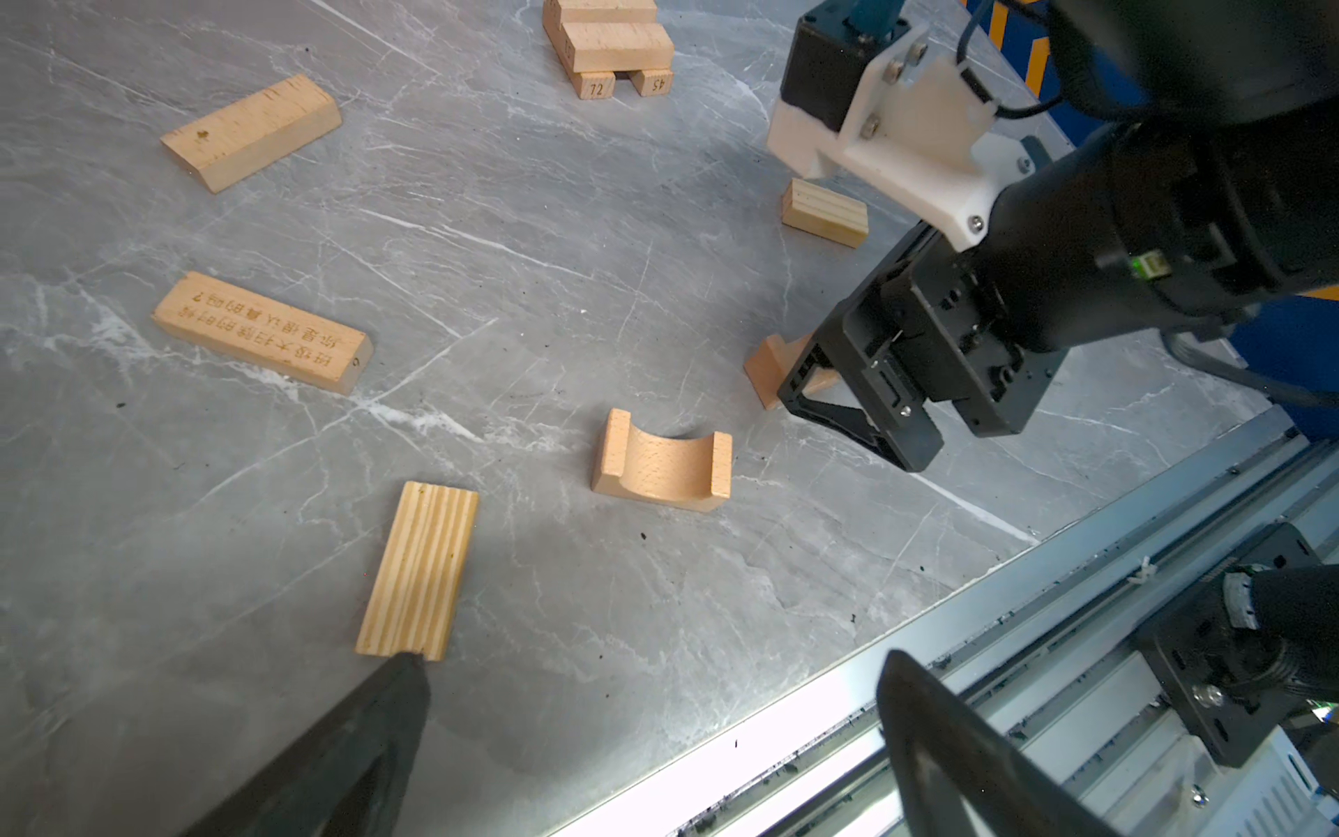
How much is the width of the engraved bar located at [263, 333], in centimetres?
That'd be about 3 cm.
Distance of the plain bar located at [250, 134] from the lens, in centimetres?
23 cm from the camera.
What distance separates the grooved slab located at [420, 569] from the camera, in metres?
It's roughly 0.18 m from the lens.
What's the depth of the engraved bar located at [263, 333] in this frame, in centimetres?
Approximately 20 cm.
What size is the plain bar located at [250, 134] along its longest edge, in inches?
around 3 in
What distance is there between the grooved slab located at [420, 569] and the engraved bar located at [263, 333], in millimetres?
I get 117 mm.
